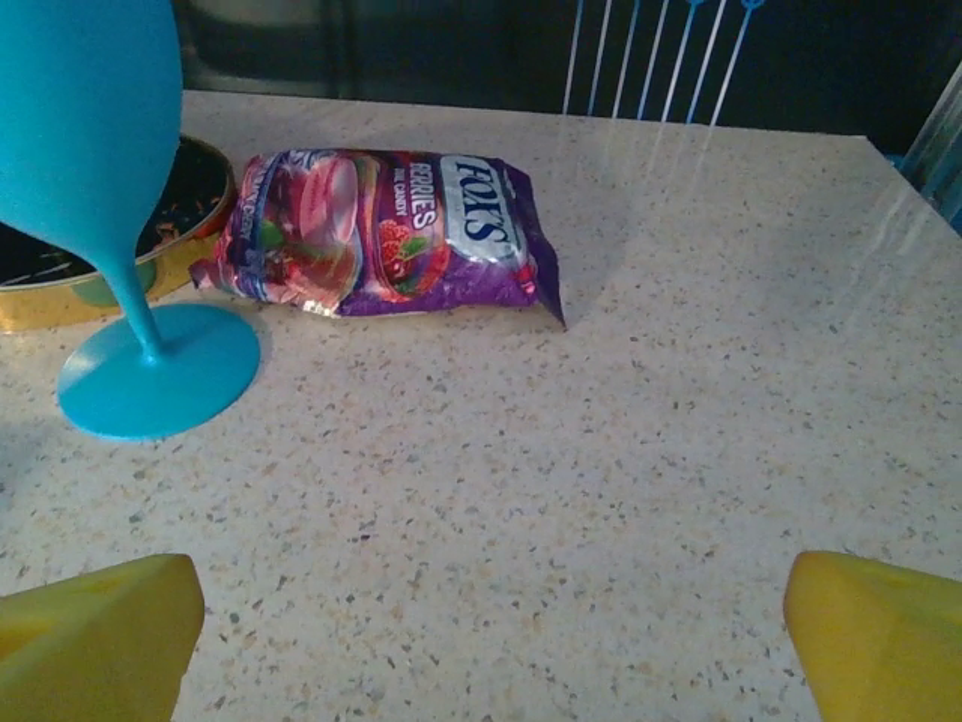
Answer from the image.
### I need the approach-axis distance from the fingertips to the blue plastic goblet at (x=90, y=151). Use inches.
About 3.6 in along the axis.

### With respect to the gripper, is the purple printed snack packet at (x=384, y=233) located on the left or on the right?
Going by the photo, left.

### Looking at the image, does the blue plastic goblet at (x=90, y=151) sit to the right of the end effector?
no

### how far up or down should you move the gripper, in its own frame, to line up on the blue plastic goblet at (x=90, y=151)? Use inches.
Shift 2.2 in up.

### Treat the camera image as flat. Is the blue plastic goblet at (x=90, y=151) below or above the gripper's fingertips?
In the camera image, the blue plastic goblet at (x=90, y=151) is above the gripper's fingertips.

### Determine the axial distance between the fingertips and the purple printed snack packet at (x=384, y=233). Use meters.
I'd say 0.198 m.

